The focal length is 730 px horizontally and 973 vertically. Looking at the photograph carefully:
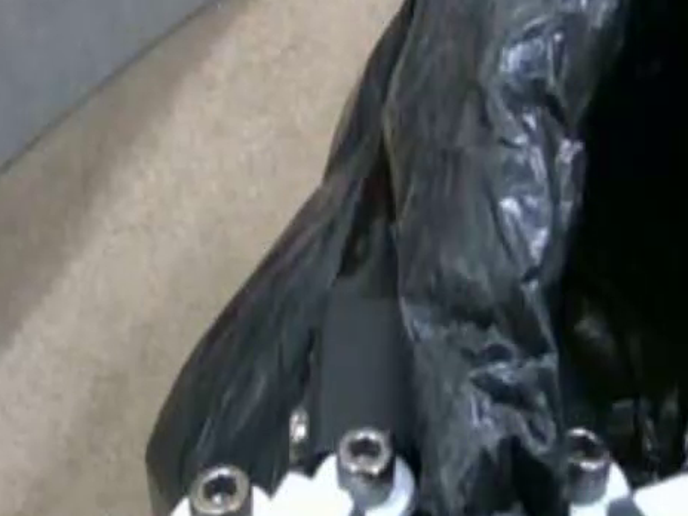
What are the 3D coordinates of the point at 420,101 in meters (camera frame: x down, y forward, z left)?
(-0.020, 0.124, -0.013)

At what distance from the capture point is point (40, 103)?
58.1 cm

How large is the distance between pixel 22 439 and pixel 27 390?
0.028 meters

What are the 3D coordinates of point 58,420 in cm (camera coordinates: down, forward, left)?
(8.3, 49.5, 19.4)

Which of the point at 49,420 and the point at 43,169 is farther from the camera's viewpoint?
the point at 43,169

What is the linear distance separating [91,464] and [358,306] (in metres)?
0.415

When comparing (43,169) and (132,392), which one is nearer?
(132,392)

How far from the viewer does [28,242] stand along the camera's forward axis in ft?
1.834

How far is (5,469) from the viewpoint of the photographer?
0.478 m

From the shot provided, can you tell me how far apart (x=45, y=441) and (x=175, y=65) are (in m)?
0.281

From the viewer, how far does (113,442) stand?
49.1 cm

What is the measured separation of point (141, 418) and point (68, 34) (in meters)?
0.242

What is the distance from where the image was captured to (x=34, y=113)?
581mm

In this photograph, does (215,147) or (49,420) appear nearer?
(49,420)

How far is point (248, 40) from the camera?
67.5 cm

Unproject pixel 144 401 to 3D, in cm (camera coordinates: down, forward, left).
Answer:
(7.5, 50.5, 13.8)

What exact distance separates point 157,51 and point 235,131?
10.3 cm

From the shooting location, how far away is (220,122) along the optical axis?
62.7 centimetres

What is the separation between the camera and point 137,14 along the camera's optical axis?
0.627 metres

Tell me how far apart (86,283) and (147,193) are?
0.077 meters

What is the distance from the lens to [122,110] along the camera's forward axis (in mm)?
624
